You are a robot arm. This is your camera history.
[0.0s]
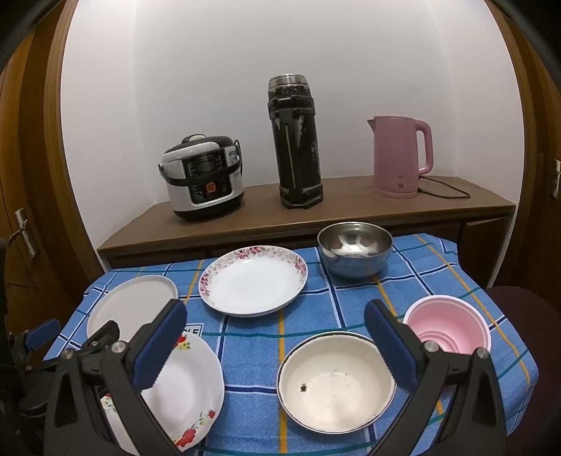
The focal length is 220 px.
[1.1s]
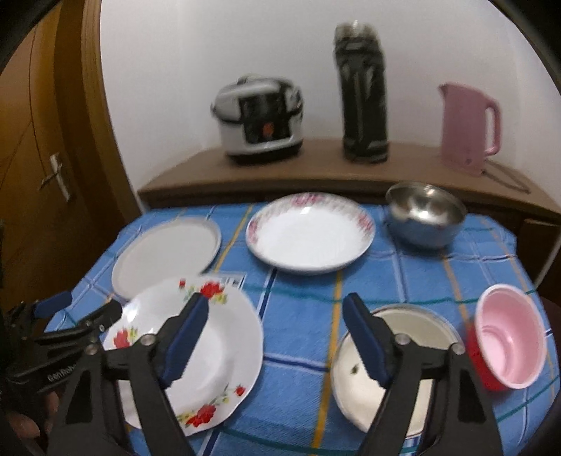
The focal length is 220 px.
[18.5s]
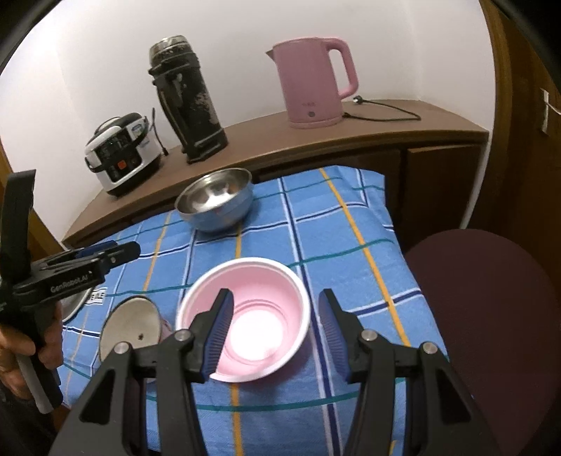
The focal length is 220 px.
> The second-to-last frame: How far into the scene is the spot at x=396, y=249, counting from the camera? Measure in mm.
265 mm
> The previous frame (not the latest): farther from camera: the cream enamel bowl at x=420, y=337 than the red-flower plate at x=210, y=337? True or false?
False
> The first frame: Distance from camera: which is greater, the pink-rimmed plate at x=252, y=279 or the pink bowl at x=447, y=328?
The pink-rimmed plate
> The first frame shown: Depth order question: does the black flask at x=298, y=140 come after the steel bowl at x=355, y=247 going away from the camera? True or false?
True
